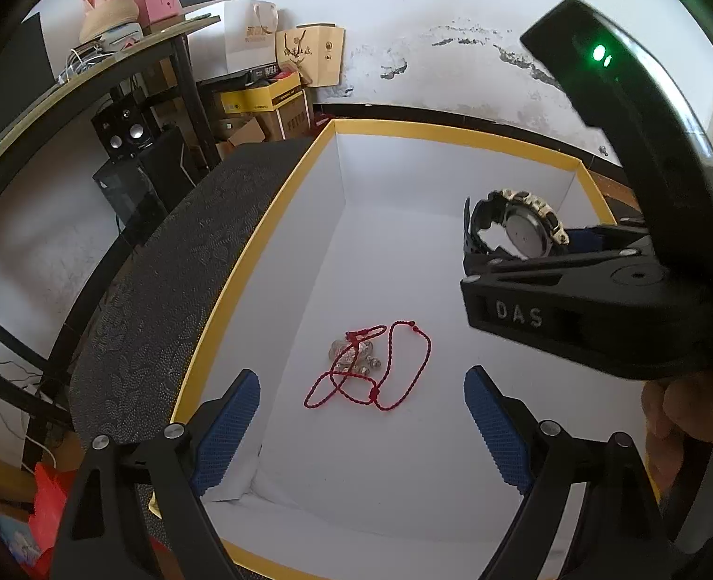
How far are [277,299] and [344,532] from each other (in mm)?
168

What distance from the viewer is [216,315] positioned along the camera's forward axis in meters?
0.12

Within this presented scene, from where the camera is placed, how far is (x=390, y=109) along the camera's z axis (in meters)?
1.32

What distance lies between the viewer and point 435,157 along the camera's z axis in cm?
23.7

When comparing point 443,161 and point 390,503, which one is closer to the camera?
point 390,503

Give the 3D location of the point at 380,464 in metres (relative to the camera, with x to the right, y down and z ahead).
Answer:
(0.016, 0.118, 0.169)

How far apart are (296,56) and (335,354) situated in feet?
4.81

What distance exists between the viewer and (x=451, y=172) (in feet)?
0.80

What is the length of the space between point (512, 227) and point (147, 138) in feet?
3.24

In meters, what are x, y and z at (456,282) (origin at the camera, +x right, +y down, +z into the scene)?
(0.089, -0.006, 0.246)

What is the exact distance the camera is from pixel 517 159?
21.1 cm

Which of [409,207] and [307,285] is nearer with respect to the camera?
[307,285]

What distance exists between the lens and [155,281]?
0.920 ft

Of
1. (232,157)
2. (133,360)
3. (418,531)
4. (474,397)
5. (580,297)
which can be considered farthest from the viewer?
(232,157)

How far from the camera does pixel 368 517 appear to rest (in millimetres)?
148

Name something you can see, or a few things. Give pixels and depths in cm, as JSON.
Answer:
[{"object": "watch", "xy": [522, 228], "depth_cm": 15.1}]

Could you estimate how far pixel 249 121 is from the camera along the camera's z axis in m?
0.93

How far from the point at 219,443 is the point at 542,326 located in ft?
0.35
